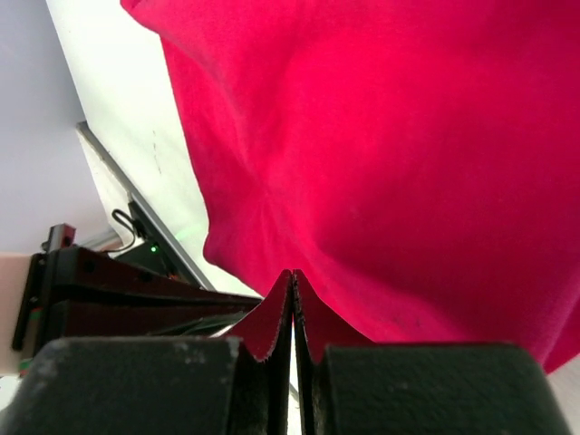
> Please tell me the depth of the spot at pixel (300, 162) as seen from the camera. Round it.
0.15 meters
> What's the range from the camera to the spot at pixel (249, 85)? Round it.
0.15 meters
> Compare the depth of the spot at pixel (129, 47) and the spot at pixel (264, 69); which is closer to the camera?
the spot at pixel (264, 69)
